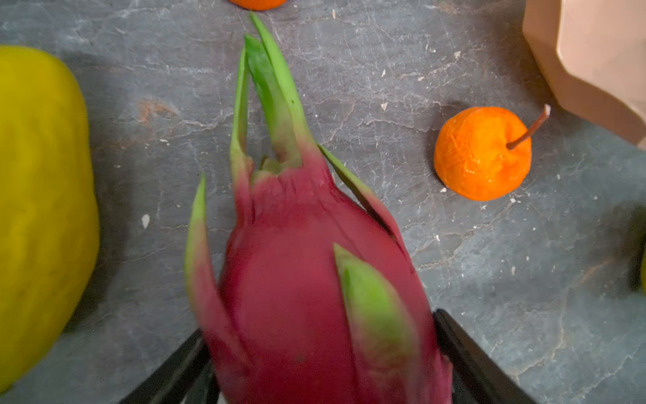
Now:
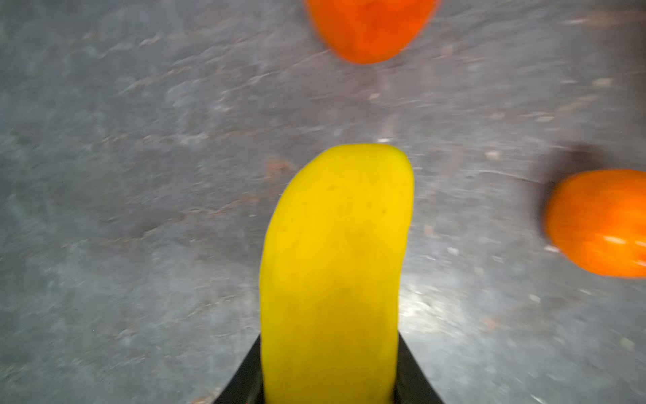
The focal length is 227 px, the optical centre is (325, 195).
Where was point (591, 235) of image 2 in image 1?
[463, 158]
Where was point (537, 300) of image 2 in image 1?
[438, 239]
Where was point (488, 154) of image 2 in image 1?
[379, 105]
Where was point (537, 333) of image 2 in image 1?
[443, 272]
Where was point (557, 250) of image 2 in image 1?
[447, 189]
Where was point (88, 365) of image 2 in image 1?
out of view
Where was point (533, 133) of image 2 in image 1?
[414, 90]
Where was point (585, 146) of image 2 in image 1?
[453, 102]
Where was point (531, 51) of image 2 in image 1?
[402, 23]
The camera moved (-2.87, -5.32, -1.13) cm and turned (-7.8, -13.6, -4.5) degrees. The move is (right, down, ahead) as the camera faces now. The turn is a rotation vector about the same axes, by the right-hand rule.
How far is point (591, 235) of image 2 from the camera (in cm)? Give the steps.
In image 1: (463, 158)
Lens distortion: small
Corrected for the turn = (463, 158) rotated by (7.8, 13.6, 4.5) degrees = (563, 130)
Parallax in y = 130 - 235 = -105 px
Pixels from centre = 130 - 195 = -65 px
Depth = (focal length * move down - pixels from centre * move ahead) / parallax = (227 * (-5.32) - (-65) * (-1.13)) / (-105) = (-1207.64 - 73.45) / (-105) = -1281.09 / (-105) = 12.2 cm
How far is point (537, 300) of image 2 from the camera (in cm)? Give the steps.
In image 1: (438, 239)
Lens distortion: small, but non-square pixels can throw off triangulation
Depth by eye ≈ 16.2 cm
